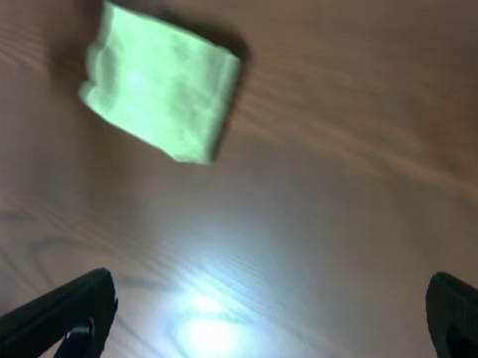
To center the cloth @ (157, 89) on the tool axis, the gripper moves 112 millimeters to the left and 17 millimeters up.
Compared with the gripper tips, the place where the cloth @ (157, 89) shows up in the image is higher.
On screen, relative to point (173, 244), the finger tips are lower.
